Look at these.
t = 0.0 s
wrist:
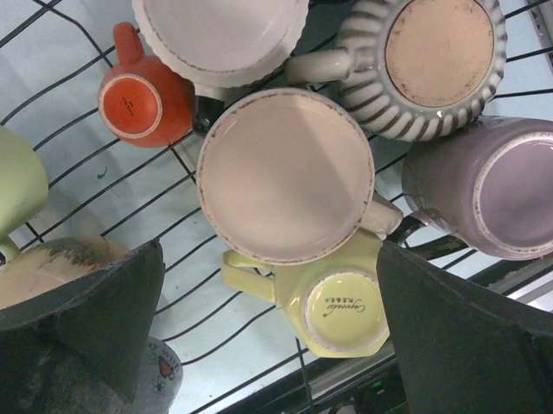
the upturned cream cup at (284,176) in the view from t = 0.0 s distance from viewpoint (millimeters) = 153
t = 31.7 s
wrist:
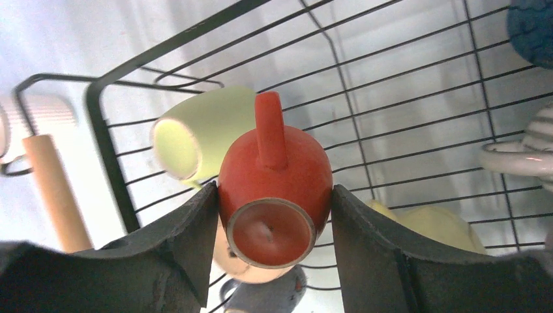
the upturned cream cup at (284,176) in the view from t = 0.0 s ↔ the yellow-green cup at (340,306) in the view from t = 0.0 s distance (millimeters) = 83
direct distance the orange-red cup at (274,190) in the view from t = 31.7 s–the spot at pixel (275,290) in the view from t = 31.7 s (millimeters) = 213
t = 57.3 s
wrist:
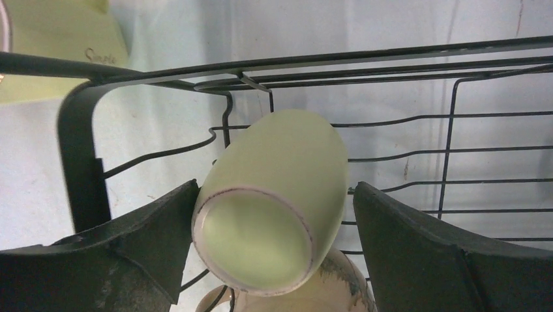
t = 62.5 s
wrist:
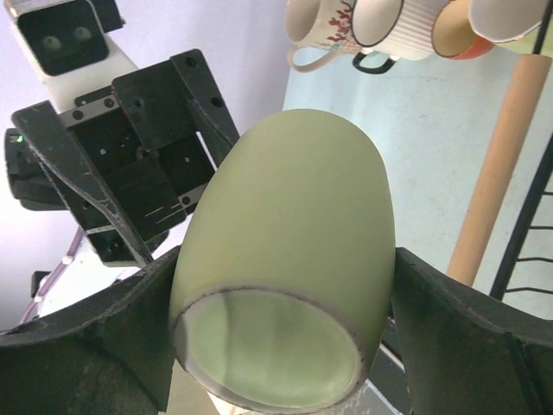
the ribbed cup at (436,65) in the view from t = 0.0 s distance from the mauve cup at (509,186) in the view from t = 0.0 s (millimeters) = 79
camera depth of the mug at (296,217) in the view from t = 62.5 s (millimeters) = 105
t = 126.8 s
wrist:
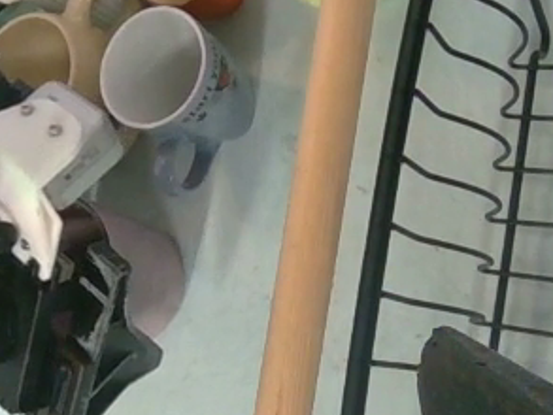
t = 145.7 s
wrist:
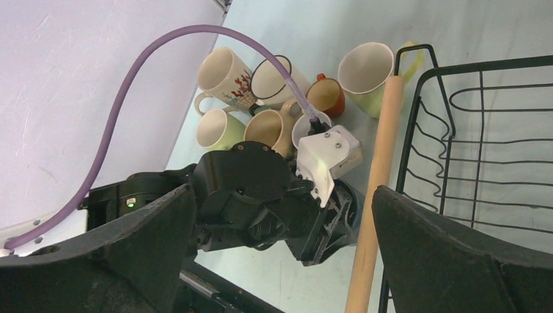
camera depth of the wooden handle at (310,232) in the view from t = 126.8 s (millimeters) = 266
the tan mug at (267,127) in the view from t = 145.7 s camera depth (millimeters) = 557
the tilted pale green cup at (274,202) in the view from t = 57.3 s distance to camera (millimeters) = 110
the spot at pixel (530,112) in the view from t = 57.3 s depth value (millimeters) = 223
